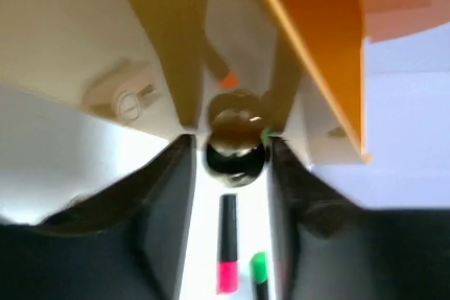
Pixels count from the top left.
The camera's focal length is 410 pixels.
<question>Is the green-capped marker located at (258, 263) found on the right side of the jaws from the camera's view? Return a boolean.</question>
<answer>True</answer>
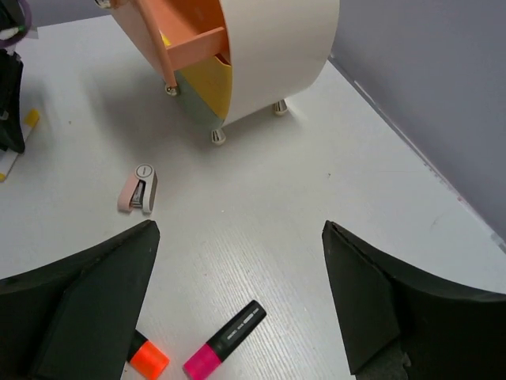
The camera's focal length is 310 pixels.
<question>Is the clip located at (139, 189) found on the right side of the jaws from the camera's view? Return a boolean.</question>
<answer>False</answer>
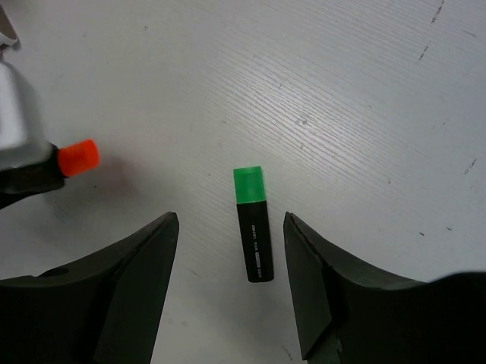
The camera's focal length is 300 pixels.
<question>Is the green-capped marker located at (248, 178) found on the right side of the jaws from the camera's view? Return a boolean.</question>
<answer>True</answer>
